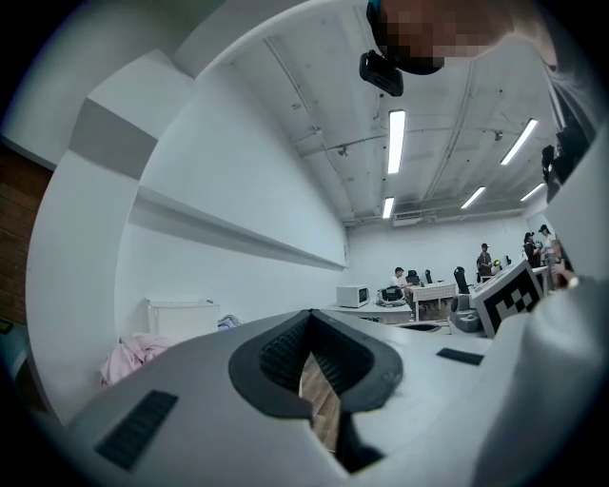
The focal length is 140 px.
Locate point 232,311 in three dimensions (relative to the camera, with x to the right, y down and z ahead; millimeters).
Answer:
(-567, 542, 966)

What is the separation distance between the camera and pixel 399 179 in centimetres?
306.7

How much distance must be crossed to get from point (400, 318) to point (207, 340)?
66.40 inches

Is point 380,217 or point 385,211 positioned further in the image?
point 380,217

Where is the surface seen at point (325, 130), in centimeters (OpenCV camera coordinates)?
(29.4, -169.7, 188.0)

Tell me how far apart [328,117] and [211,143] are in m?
1.727

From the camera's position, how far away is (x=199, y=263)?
799mm

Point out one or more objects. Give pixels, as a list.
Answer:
- pink garment (129, 357)

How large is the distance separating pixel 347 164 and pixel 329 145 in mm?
675

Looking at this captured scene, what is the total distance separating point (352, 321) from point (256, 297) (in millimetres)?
1313

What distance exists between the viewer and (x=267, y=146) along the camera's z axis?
4.470 feet

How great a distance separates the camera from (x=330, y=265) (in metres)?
3.462

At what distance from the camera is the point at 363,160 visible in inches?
98.98

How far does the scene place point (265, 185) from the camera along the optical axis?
129.1 centimetres

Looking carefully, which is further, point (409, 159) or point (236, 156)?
point (409, 159)

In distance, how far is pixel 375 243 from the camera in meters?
4.872

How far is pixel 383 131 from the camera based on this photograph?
69.27 inches

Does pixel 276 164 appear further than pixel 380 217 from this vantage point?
No
